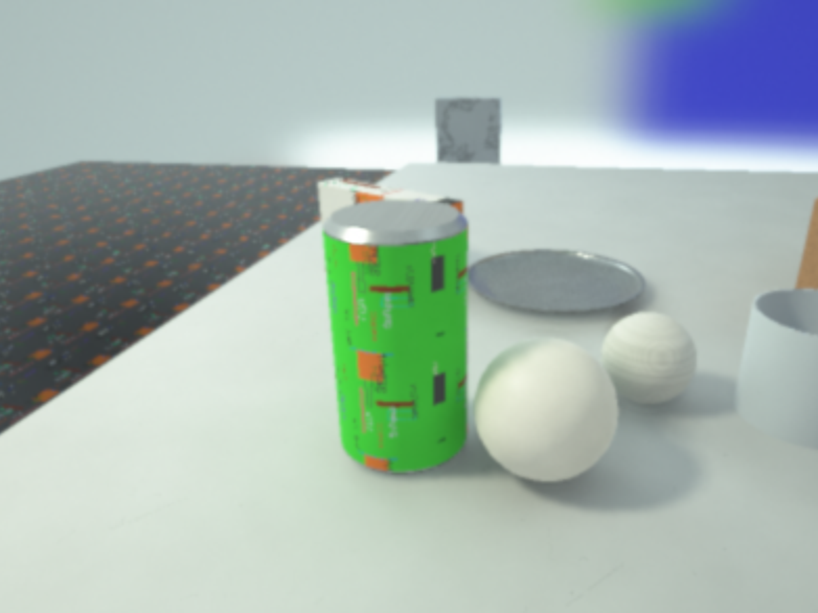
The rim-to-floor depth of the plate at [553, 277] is 0.8 centimeters.
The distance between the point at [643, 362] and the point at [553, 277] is 22.5 centimeters.
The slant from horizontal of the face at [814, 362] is 90°.
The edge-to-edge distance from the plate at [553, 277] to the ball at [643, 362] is 8.3 centimeters.
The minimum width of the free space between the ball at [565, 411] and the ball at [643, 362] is 3.6 centimeters.
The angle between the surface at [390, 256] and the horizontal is 90°.
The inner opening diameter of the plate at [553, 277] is 14.3 centimeters.
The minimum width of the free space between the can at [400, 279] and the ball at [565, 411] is 0.6 centimeters.
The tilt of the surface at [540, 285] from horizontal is 0°.
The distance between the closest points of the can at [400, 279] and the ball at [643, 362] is 8.5 centimeters.
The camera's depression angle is 22°.
